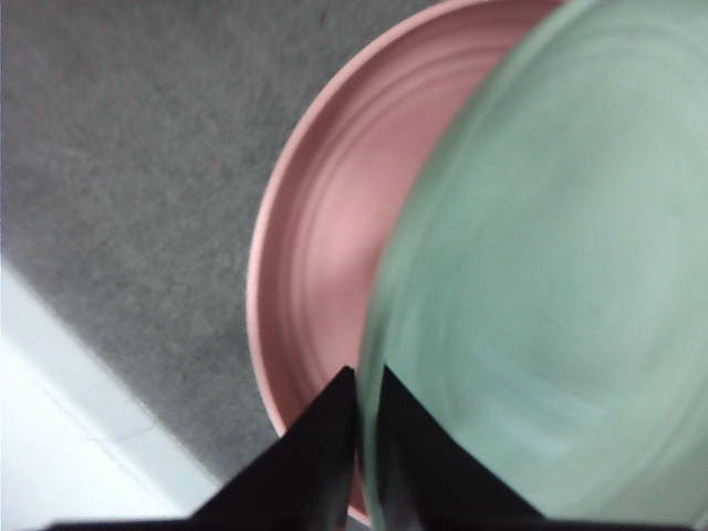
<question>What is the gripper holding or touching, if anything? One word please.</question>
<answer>Plate</answer>
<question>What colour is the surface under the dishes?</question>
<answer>The surface is dark grey.</answer>
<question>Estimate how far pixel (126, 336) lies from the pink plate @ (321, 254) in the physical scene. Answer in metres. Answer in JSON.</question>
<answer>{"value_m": 0.078}</answer>
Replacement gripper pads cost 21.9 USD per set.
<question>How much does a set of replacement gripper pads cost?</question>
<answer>A set costs 21.9 USD.</answer>
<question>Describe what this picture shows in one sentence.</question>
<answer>A dark gripper is at the rim of a pale green plate that overlaps a pink one on a grey surface, with a white strip in the lower-left corner.</answer>
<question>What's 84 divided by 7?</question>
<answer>84 divided by 7 is 12.</answer>
